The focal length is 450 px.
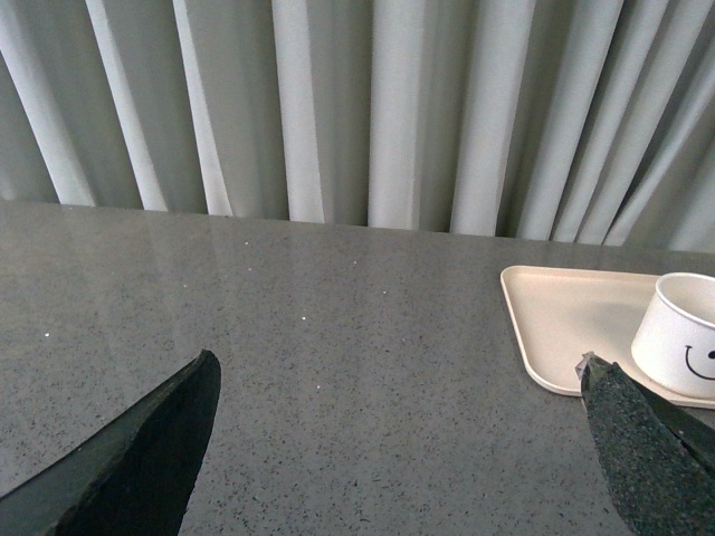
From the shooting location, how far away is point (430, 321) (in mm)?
505

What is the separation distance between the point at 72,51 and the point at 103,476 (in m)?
0.78

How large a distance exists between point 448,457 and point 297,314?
0.23 metres

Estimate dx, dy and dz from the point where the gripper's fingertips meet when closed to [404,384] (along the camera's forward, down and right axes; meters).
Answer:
(0.318, 0.082, 0.037)

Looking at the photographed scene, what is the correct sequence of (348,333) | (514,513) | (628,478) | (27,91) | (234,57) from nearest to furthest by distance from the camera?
(628,478) → (514,513) → (348,333) → (234,57) → (27,91)

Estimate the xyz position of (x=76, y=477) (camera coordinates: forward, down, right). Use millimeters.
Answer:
(63, 29, -40)

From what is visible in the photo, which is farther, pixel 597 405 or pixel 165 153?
pixel 165 153

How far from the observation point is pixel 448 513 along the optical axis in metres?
0.32

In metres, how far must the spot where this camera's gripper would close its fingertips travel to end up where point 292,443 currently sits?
0.29

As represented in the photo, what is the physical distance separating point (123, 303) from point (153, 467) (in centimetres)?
51.2

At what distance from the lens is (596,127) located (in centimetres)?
57.7

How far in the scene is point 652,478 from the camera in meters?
0.08

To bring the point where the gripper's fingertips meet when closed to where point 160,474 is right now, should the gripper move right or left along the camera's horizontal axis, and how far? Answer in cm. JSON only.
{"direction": "left", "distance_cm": 4.2}

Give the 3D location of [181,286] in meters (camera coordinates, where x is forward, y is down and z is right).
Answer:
(0.556, 0.015, -0.219)

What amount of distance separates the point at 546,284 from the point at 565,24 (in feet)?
1.05

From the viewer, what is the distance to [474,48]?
1.841 feet

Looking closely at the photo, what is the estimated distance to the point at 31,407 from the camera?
39.0 centimetres

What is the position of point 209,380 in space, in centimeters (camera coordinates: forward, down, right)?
(9.4, 2.2, -3.1)

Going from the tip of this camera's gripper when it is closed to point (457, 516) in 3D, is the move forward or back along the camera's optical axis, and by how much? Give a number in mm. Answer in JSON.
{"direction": "forward", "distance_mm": 211}

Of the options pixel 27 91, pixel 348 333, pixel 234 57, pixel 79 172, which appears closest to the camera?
pixel 348 333

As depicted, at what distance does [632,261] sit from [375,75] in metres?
0.45

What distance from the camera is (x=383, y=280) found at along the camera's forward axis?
576mm

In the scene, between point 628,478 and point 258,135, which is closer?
point 628,478

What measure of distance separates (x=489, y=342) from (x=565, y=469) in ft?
0.50

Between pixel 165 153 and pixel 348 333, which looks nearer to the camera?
pixel 348 333

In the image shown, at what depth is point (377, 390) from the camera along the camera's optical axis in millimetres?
413

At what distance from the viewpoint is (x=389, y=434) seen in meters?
0.37
